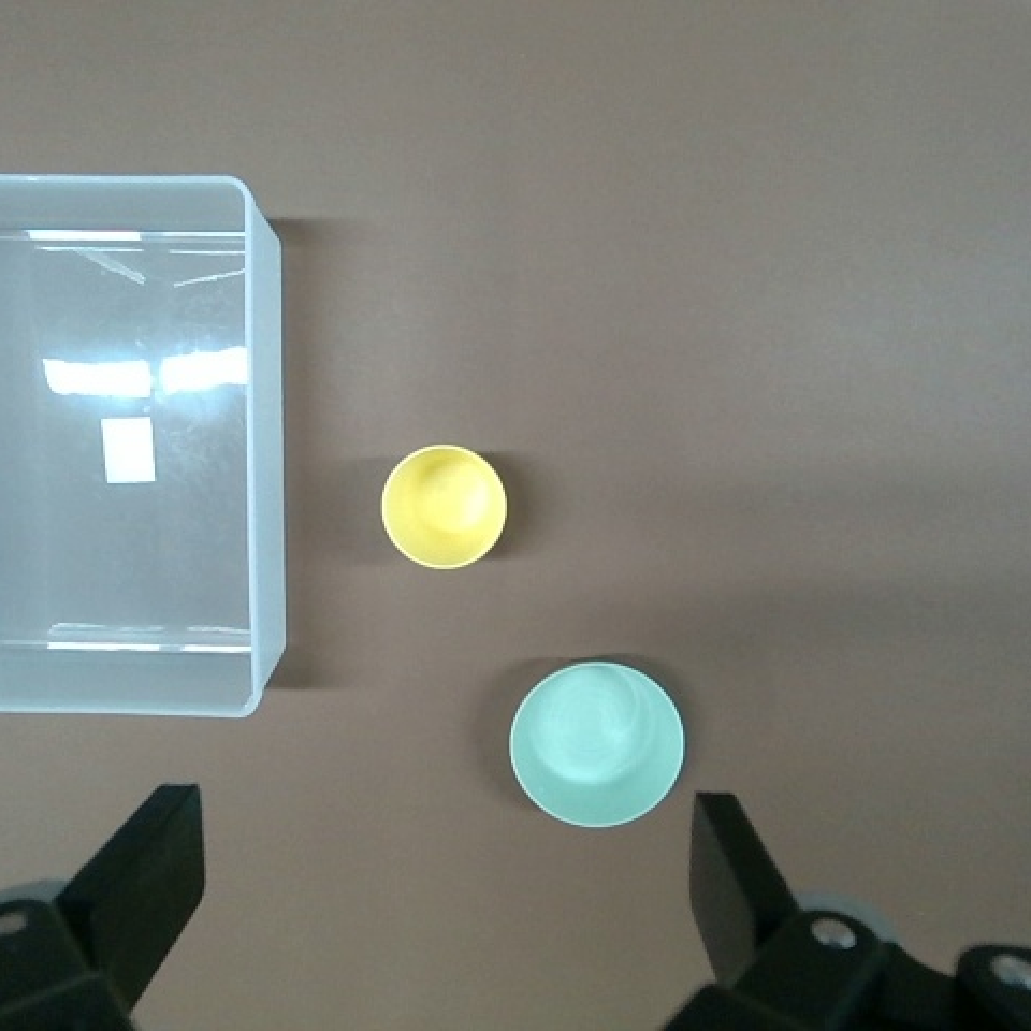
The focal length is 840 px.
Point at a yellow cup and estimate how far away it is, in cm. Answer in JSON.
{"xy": [443, 505], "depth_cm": 59.4}
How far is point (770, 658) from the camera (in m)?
0.612
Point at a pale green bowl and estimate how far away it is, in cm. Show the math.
Pixel: (596, 742)
Edges: (536, 683), (657, 805)
Size in the image = √((657 − 536)² + (805 − 683)²) = 172 px
Real size ≈ 11.9 cm
Depth = focal length × real size / size in the image = 840 × 11.9 / 172 = 58.1 cm
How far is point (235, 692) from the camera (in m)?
0.542
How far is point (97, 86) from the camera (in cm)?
56.0
